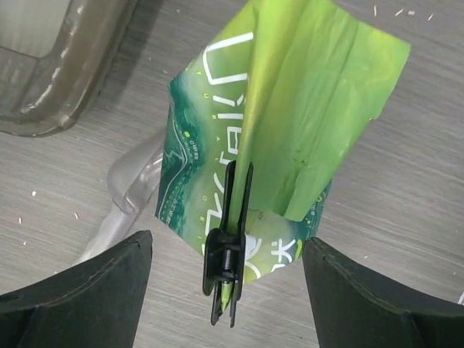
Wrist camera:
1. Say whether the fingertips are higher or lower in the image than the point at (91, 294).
higher
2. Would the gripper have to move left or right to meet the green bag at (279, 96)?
right
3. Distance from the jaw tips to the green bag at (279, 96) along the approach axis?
7.8cm
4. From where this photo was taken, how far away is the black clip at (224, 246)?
17.6cm
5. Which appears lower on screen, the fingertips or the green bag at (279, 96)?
the fingertips
